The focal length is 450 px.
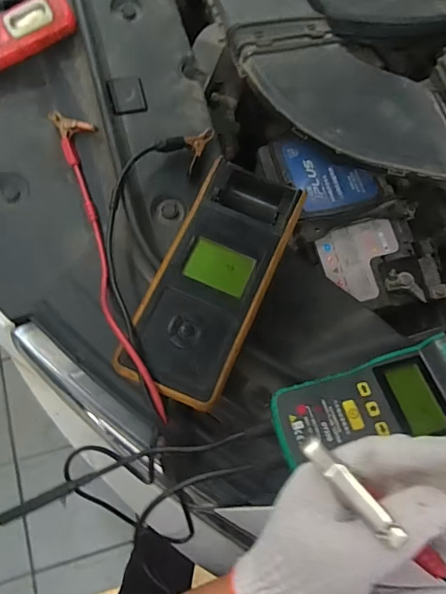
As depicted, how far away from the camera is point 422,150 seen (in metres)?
0.53

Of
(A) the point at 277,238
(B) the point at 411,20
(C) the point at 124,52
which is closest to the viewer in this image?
(A) the point at 277,238

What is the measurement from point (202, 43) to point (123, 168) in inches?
9.00

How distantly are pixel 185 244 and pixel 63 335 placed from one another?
0.540ft

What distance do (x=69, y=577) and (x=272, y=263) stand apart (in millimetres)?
1348

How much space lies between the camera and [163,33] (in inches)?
23.05

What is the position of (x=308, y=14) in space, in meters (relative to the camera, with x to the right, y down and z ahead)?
(0.115, -0.383, 0.605)

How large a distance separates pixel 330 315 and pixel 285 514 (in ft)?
0.85

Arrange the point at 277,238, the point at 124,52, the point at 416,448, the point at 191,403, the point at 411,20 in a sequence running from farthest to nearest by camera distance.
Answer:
1. the point at 411,20
2. the point at 124,52
3. the point at 277,238
4. the point at 191,403
5. the point at 416,448

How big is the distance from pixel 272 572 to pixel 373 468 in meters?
0.08

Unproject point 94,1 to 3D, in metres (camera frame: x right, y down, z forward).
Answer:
(-0.168, -0.385, 0.584)

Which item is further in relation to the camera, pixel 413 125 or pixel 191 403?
pixel 413 125

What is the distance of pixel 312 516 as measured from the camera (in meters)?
0.26

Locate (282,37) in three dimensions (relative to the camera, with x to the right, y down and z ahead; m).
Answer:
(0.075, -0.331, 0.569)

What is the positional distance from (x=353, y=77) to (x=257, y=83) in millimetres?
116

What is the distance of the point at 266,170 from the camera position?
64.2 centimetres

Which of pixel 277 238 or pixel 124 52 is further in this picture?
pixel 124 52

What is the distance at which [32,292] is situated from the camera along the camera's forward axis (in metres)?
0.51

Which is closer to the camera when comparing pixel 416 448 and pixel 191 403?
pixel 416 448

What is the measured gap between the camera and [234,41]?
576mm

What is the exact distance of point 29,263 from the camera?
514 millimetres

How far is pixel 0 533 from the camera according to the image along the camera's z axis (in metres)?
1.31

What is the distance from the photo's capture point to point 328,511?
251mm
